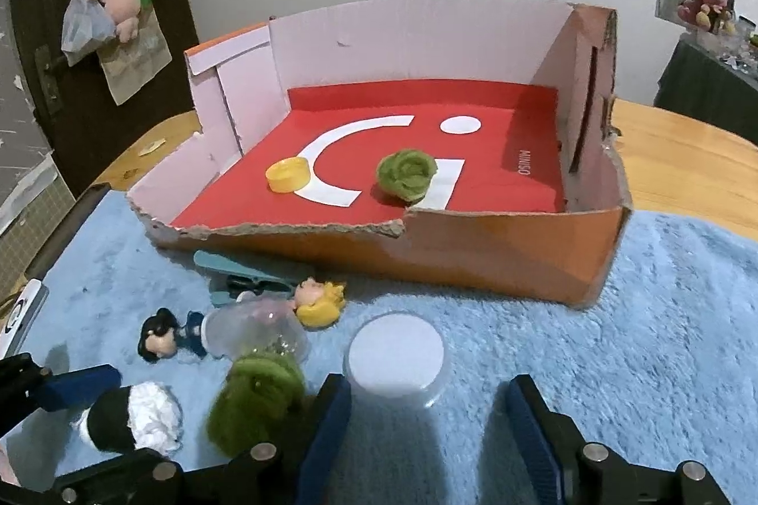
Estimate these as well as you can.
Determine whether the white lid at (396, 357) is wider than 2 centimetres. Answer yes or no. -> Yes
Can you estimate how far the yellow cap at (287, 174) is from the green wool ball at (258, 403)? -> About 15.9 centimetres
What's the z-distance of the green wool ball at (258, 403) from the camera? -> About 10.3 centimetres
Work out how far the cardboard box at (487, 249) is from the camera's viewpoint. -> About 11.9 centimetres
